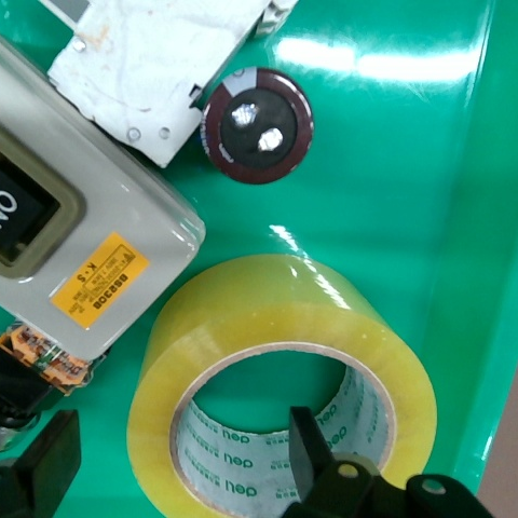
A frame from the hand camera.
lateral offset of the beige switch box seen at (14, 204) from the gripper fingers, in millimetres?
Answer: left 43
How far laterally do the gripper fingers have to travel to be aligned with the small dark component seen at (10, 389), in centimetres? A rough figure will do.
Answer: left 7
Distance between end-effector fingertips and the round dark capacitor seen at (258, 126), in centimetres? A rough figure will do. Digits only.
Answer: 11
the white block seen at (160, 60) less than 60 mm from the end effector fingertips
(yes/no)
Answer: No
